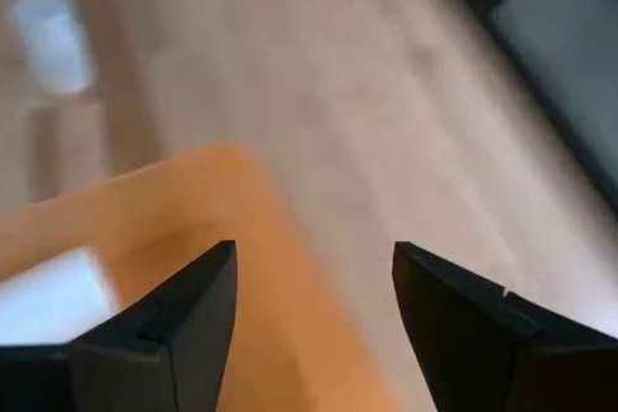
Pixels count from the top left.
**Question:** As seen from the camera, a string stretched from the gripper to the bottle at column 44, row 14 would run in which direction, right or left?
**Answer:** left

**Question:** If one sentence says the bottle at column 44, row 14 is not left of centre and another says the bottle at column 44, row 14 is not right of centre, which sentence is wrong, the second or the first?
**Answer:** the first

